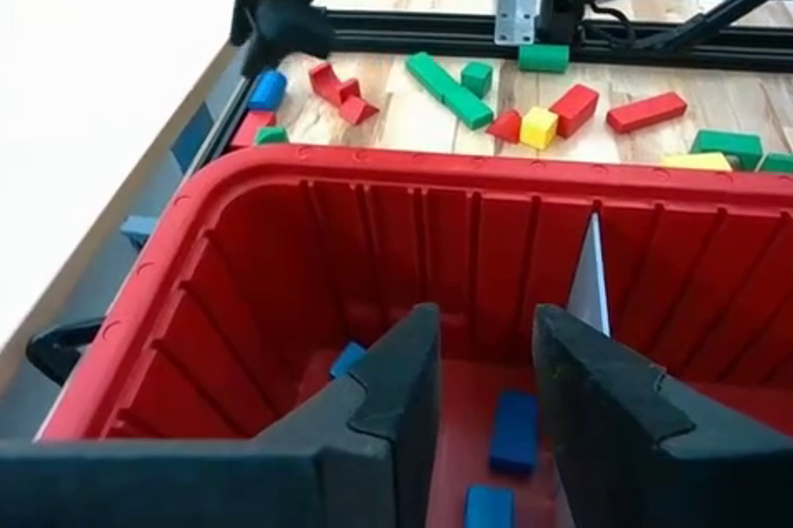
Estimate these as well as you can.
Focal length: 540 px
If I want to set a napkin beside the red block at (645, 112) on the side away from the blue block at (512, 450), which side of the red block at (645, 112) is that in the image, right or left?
Right.
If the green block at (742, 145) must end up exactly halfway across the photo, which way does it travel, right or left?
Left.
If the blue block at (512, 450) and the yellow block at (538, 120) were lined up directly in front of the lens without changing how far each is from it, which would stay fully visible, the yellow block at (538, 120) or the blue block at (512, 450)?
The blue block.
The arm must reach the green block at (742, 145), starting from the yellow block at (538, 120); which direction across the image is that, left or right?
Right.
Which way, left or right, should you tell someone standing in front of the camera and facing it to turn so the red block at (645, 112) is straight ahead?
Left.
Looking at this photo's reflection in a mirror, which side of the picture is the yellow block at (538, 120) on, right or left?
Left.
